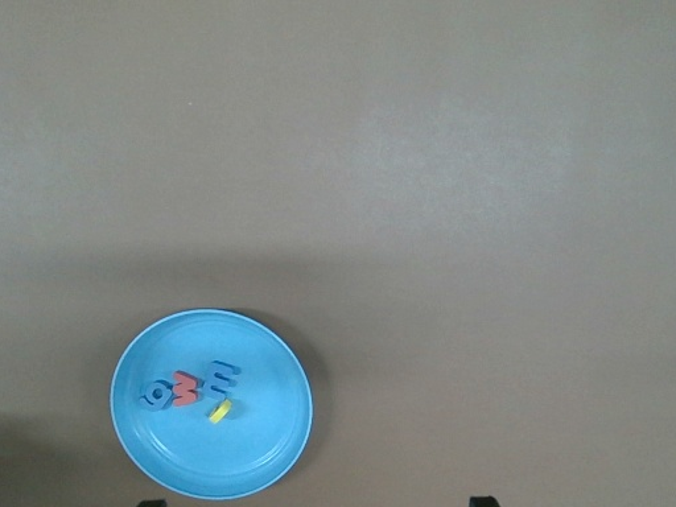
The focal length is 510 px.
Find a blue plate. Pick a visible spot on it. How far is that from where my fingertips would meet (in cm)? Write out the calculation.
Where the fingertips would meet: at (320, 505), depth ≈ 16.4 cm
Blue plate: at (197, 363), depth ≈ 50.9 cm
Ahead = object depth - fingertip depth = 50.9 - 16.4 = 34.5 cm
Right of the fingertips ≈ -14.6 cm
Down from the fingertips ≈ -1.5 cm
Straight-line distance = √(ahead² + right² + down²) = √(34.5² + (-14.6)² + (-1.5)²) = 37.5 cm
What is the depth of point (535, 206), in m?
0.484
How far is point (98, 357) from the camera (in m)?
0.515
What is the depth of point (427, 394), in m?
0.521
